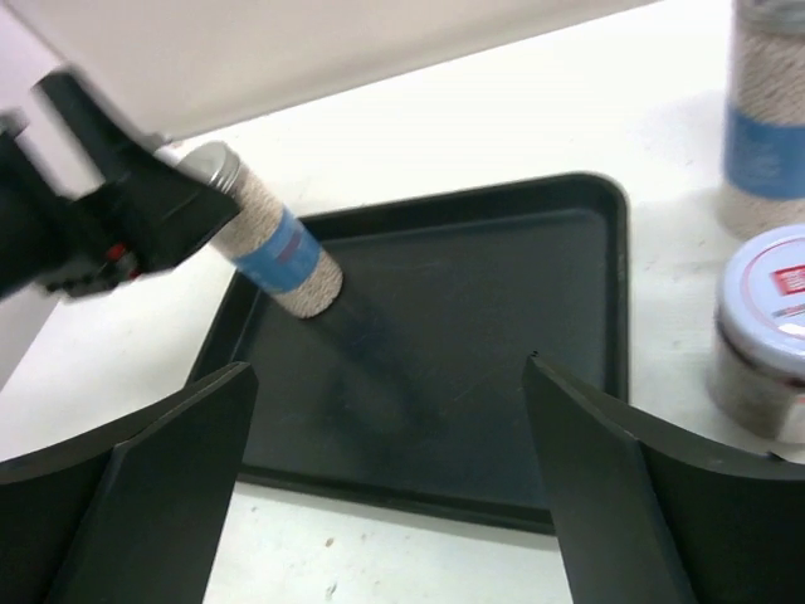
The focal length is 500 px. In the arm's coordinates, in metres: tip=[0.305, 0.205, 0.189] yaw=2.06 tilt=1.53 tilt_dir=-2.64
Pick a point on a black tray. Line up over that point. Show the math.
Black tray: pixel (390, 399)
Spot straight below the gripper: (530, 508)
Error right in the image ≈ -0.086 m
Error up in the image ≈ 0.085 m
Image right, in the arm's axes = (cos(yaw), sin(yaw)) = (cos(2.06), sin(2.06)) = (-0.470, 0.883)
Image up, in the arm's axes = (-sin(yaw), cos(yaw)) = (-0.883, -0.470)
Move = error right × image right + error up × image up = -0.086 × (-0.470, 0.883) + 0.085 × (-0.883, -0.470) = (-0.035, -0.116) m
New position = tip + move = (0.305, 0.205) + (-0.035, -0.116) = (0.270, 0.089) m
Length of the move = √((-0.035)² + (-0.116)²) = 0.121 m
Lined up before moving (within 0.02 m)? 0.121 ≥ 0.02, so no
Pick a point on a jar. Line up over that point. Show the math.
Jar: pixel (759, 368)
Spot straight below the gripper: (530, 508)
Error right in the image ≈ 0.112 m
Error up in the image ≈ 0.019 m
Image right, in the arm's axes = (cos(yaw), sin(yaw)) = (cos(2.06), sin(2.06)) = (-0.470, 0.883)
Image up, in the arm's axes = (-sin(yaw), cos(yaw)) = (-0.883, -0.470)
Move = error right × image right + error up × image up = 0.112 × (-0.470, 0.883) + 0.019 × (-0.883, -0.470) = (-0.069, 0.090) m
New position = tip + move = (0.305, 0.205) + (-0.069, 0.090) = (0.236, 0.295) m
Length of the move = √((-0.069)² + 0.090²) = 0.113 m
Lined up before moving (within 0.02 m)? 0.113 ≥ 0.02, so no
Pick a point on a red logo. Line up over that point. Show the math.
Red logo: pixel (786, 276)
Spot straight below the gripper: (530, 508)
Error right in the image ≈ 0.130 m
Error up in the image ≈ 0.044 m
Image right, in the arm's axes = (cos(yaw), sin(yaw)) = (cos(2.06), sin(2.06)) = (-0.470, 0.883)
Image up, in the arm's axes = (-sin(yaw), cos(yaw)) = (-0.883, -0.470)
Move = error right × image right + error up × image up = 0.130 × (-0.470, 0.883) + 0.044 × (-0.883, -0.470) = (-0.100, 0.094) m
New position = tip + move = (0.305, 0.205) + (-0.100, 0.094) = (0.205, 0.299) m
Length of the move = √((-0.100)² + 0.094²) = 0.137 m
Lined up before moving (within 0.02 m)? 0.137 ≥ 0.02, so no
